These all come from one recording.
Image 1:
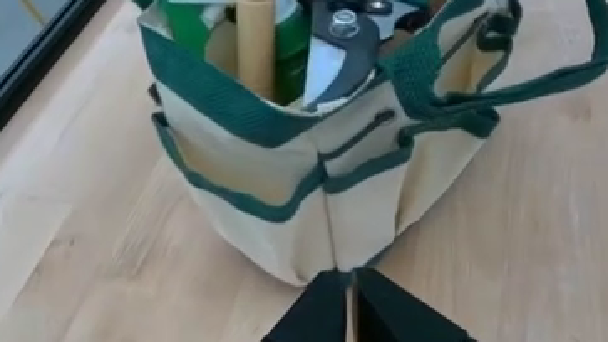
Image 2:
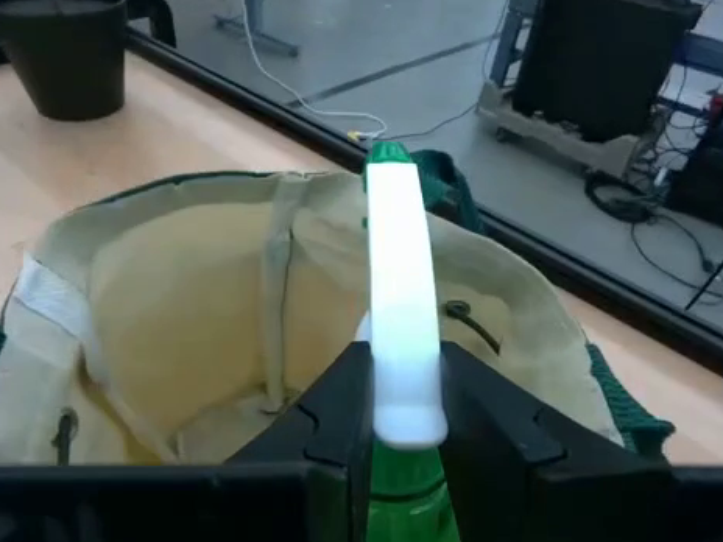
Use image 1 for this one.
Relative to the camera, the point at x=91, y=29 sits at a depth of 0.527m.
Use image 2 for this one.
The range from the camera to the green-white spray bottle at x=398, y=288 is 0.112m.
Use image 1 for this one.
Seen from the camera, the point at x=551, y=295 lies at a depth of 0.274m.
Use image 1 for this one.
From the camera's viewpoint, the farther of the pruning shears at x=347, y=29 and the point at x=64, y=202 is the point at x=64, y=202.
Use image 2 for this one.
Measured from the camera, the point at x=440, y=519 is 0.130m away.
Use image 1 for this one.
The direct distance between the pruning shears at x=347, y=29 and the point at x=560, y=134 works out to 0.177m.
